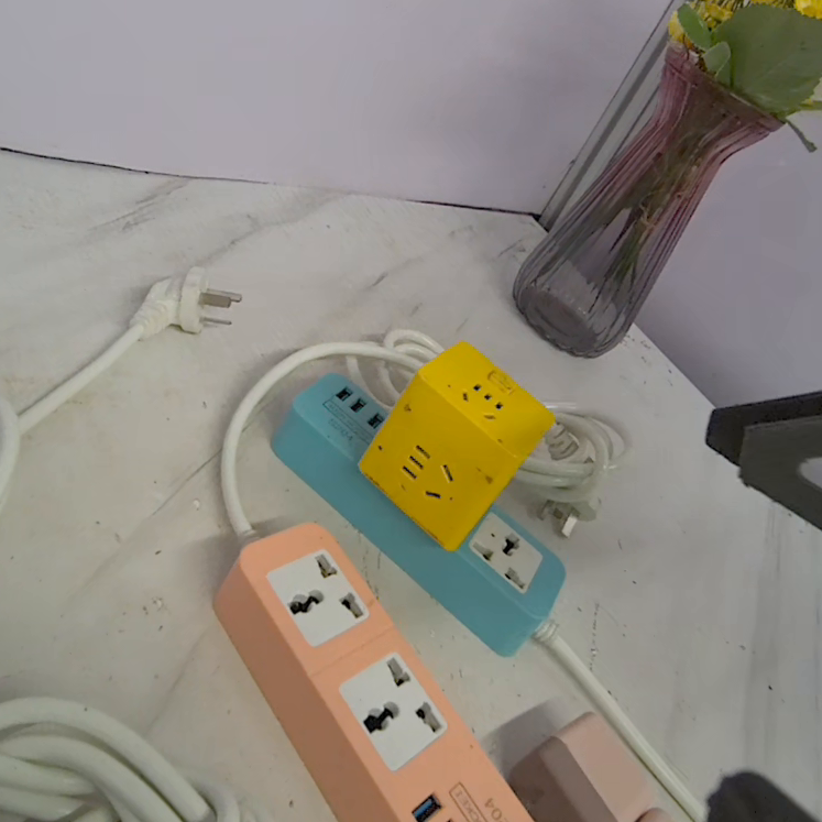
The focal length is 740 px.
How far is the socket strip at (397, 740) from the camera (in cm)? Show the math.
Physical size ≈ 5.7 cm
Endpoints: (319, 788), (452, 708)
Apparent size = √((452 - 319)² + (788 - 708)²) = 155 px
Depth = focal length × physical size / apparent size = 740 × 5.7 / 155 = 27.2 cm
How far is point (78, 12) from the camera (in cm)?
43.8
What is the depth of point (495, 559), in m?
0.363
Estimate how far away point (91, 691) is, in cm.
26.4
